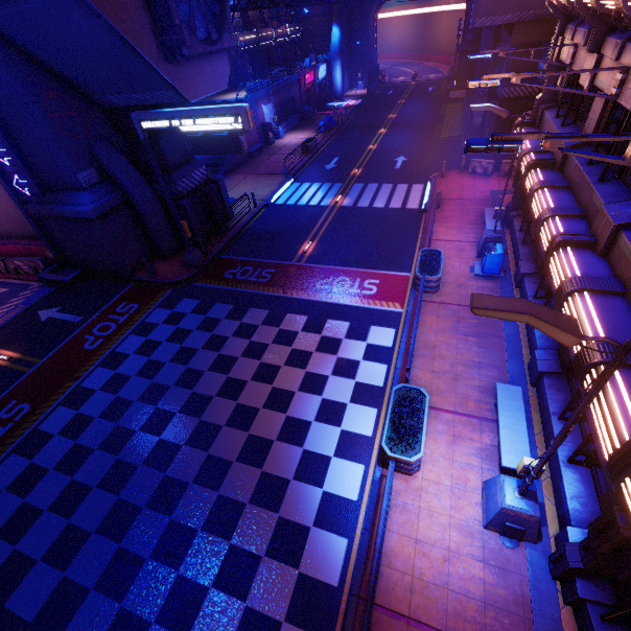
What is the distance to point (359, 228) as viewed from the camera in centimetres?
1934

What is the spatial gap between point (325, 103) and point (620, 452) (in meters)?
54.1

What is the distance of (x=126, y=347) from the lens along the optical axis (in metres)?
14.0

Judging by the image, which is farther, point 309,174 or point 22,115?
point 309,174

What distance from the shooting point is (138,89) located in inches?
544

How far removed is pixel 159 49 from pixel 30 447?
48.3ft

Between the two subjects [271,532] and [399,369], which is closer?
[271,532]

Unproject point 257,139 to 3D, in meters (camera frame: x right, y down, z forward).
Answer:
(-5.73, -17.40, 32.59)

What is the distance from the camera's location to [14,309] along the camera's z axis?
16941 mm

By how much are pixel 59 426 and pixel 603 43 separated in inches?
780

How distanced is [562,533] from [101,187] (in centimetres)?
2089

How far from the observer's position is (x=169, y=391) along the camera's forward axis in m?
12.0

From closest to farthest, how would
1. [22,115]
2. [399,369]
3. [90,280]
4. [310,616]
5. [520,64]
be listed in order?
[310,616]
[399,369]
[22,115]
[90,280]
[520,64]

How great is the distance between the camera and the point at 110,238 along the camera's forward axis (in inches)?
651

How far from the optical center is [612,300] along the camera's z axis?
6.23m

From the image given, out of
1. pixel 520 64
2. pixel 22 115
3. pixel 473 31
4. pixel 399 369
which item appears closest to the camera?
pixel 399 369

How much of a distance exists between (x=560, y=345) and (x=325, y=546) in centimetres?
862

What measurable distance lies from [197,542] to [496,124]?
110ft

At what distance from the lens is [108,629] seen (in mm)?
7386

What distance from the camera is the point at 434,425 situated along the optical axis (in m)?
9.78

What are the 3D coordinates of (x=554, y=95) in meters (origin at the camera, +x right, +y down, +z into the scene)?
(9.67, -8.93, 13.43)

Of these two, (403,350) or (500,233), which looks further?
(500,233)

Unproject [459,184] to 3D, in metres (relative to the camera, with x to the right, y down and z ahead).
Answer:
(9.41, -8.63, 21.82)
